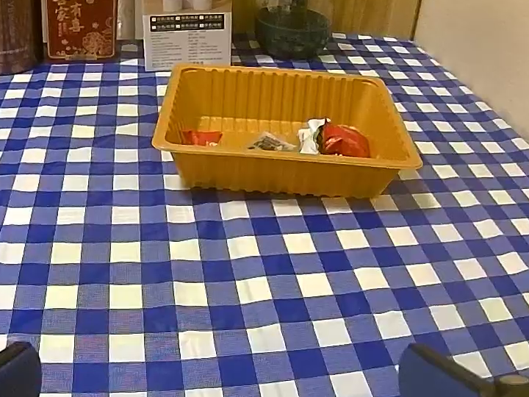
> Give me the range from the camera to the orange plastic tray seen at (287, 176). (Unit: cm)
55.3 centimetres
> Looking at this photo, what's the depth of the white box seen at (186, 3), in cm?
74.8 centimetres
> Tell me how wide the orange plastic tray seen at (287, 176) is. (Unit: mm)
271 millimetres
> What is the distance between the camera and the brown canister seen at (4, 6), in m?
0.714 metres
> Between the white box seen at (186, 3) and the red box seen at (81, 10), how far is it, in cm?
15.7 centimetres
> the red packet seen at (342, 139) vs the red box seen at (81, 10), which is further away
the red box
